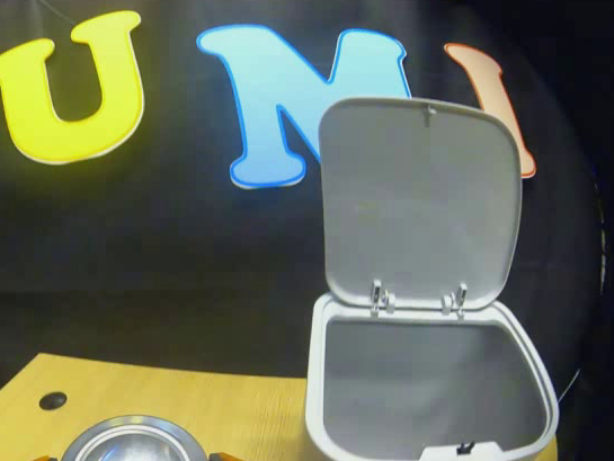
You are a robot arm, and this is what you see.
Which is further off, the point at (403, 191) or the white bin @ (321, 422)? point at (403, 191)
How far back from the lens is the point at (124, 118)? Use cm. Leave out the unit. 46.1
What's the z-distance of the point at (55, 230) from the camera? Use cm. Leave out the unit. 48.7
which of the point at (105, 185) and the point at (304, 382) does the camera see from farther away point at (304, 382)
